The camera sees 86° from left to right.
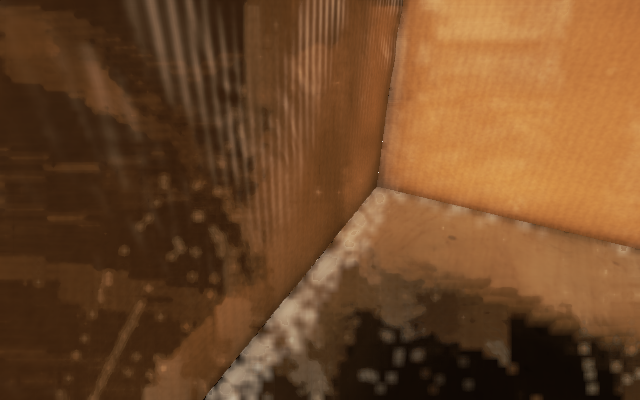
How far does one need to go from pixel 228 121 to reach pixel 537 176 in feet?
0.994

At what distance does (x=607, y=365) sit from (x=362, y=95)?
0.798 feet

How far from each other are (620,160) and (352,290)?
0.254m

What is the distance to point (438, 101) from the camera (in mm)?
336

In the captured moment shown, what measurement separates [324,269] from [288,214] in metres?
0.078

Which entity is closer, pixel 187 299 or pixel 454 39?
pixel 187 299

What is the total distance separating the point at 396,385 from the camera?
19.0 cm

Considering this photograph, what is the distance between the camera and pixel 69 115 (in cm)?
8.9

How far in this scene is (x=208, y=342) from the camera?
0.172m

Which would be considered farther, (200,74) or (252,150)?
(252,150)

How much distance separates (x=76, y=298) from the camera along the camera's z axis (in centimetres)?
10.3

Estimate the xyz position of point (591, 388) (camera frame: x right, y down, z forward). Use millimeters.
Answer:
(152, 105, 193)

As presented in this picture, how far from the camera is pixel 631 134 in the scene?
0.922 feet

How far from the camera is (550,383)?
19.5 centimetres

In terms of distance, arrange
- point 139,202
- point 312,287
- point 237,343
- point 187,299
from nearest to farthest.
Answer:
point 139,202, point 187,299, point 237,343, point 312,287

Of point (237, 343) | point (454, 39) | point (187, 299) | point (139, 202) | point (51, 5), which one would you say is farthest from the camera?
point (454, 39)

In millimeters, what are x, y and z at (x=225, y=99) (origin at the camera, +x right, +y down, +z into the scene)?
(-38, -41, 140)

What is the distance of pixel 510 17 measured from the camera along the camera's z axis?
28.4 cm

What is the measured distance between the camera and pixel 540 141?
12.28 inches

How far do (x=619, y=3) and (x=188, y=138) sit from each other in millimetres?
320

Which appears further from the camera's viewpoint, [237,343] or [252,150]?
[237,343]

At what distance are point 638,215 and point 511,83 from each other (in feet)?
0.526

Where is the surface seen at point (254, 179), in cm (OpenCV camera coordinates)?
(-3.3, -1.0, 17.3)
